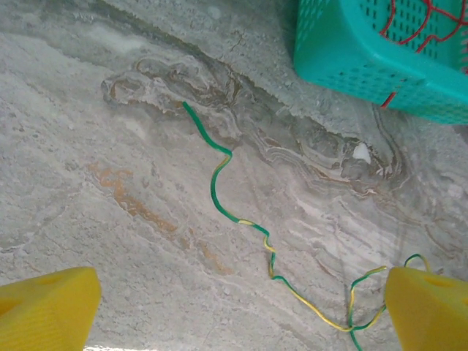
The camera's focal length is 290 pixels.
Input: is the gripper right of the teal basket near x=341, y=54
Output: Nope
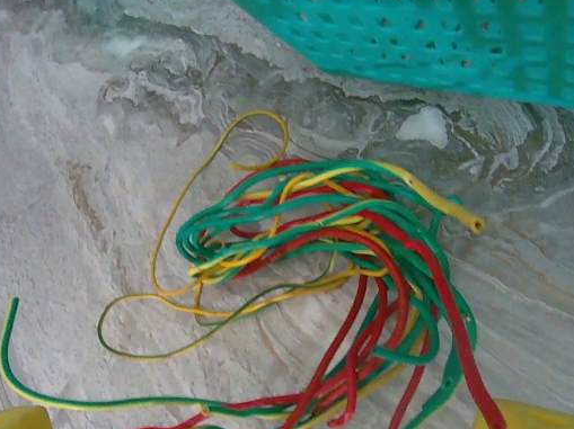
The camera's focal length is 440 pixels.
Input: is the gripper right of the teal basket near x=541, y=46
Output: Nope
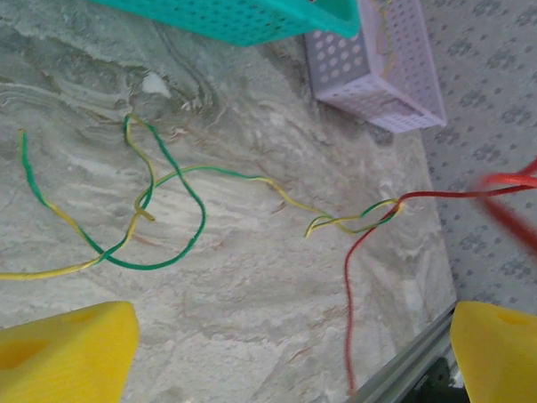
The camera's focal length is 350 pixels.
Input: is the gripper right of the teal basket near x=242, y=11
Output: Yep
